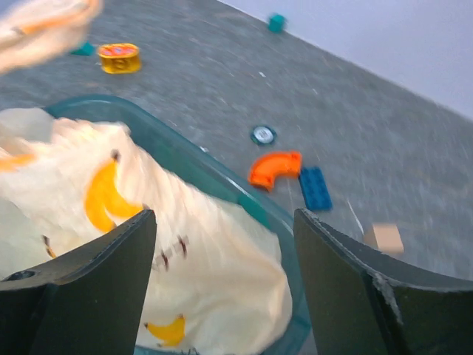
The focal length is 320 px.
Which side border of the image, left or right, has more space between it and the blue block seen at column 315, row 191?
Left
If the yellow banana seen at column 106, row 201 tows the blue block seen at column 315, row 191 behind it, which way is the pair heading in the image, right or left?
Left
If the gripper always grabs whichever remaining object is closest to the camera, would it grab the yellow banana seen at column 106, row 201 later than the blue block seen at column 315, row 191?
No
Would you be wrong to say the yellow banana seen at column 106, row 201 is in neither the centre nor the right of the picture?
No
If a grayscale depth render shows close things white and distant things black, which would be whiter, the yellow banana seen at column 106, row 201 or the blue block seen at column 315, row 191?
The yellow banana
